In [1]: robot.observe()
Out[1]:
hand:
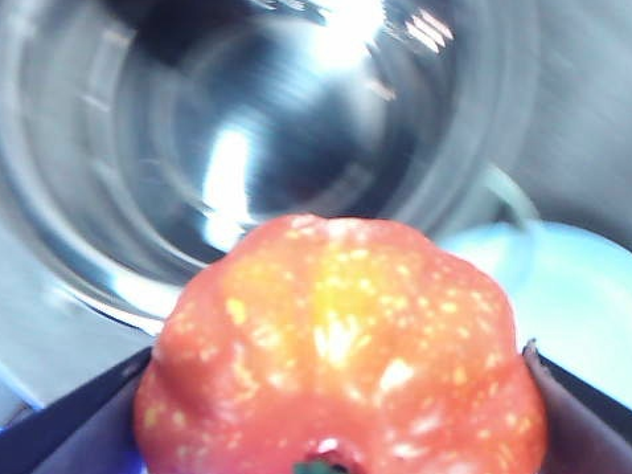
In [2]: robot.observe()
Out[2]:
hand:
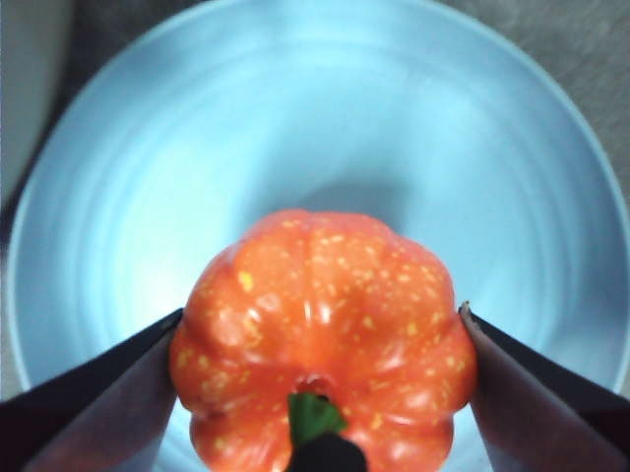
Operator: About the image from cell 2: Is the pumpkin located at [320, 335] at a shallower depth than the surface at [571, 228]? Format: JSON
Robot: {"answer": true}
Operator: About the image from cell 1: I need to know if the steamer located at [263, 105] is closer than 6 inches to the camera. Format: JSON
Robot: {"answer": false}
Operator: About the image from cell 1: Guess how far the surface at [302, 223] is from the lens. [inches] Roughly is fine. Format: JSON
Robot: {"answer_in": 5}
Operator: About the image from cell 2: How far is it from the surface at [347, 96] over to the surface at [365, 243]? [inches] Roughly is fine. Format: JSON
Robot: {"answer_in": 3}
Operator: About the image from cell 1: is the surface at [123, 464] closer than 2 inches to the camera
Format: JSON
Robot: {"answer": false}
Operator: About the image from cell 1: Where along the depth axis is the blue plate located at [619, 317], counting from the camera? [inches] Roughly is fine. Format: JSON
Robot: {"answer_in": 14}
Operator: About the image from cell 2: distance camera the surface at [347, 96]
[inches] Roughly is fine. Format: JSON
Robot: {"answer_in": 6}
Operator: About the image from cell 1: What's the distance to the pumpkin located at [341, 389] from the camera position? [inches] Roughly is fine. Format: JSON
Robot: {"answer_in": 4}
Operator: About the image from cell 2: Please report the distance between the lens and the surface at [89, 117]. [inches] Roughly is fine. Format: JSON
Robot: {"answer_in": 6}
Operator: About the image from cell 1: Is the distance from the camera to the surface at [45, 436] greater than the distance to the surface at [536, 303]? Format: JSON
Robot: {"answer": false}
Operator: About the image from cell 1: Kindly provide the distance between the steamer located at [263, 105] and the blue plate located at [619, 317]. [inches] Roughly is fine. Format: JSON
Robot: {"answer_in": 10}
